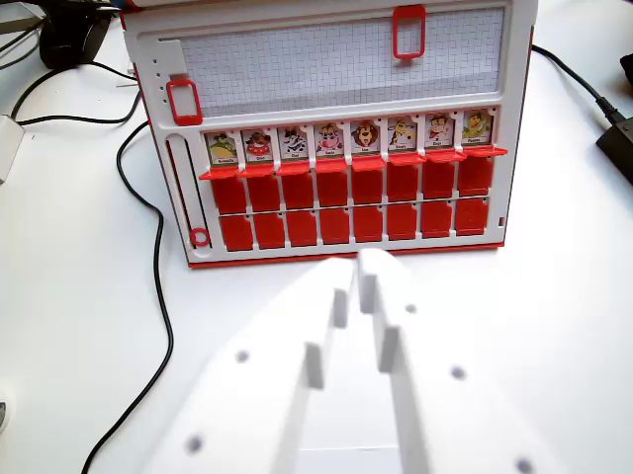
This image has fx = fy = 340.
Find the distance between the red-and-white game board located at (336, 138) and the camera.
around 298 millimeters
Given 180 millimeters, is the white counter located at (79, 326) nearer the camera than that? Yes or no?
no
Does the surface at (107, 170) or the surface at (597, 307) sit farther from the camera?
the surface at (107, 170)
Tell me if the surface at (166, 352) is nearer to the camera than 440 millimeters. Yes or no?
yes
How far away from the viewer does the surface at (245, 320) sit?
around 323 millimeters
Estimate depth: the surface at (510, 250).
around 337 millimeters
